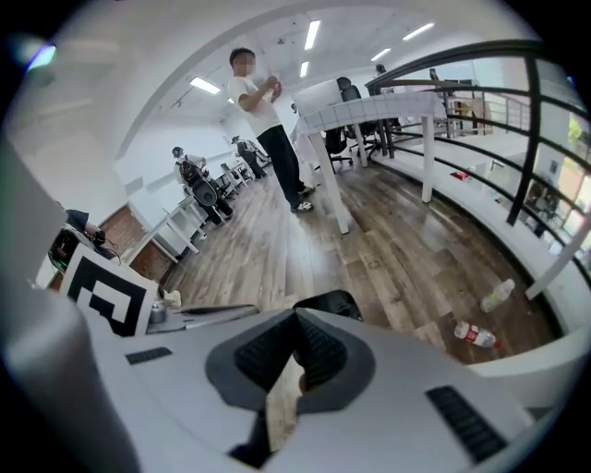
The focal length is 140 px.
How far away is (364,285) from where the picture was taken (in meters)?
0.649

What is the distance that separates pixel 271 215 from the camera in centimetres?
170.1

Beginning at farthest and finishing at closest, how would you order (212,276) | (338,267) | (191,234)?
1. (191,234)
2. (212,276)
3. (338,267)

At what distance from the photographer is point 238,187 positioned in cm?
456.9

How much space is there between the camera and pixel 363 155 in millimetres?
1568

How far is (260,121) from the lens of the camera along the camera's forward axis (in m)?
1.003

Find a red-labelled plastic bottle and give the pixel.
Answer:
(476, 335)

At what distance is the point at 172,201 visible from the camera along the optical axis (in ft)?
7.476

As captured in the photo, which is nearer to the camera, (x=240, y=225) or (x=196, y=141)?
(x=240, y=225)

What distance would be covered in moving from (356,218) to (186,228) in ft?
10.357

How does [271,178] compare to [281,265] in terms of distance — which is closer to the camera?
[281,265]

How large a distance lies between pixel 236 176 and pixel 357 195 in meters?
4.604

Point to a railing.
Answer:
(526, 175)

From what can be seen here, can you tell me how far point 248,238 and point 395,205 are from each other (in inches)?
57.27

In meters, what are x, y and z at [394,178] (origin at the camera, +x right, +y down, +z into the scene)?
(1.004, -0.623, 1.197)

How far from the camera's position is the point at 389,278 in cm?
60.9

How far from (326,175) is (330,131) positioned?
1.389 m

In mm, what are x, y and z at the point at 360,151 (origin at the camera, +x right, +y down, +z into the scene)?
(826, -1150, 1547)

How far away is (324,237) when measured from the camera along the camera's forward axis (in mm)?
1026

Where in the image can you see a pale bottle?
[499,295]
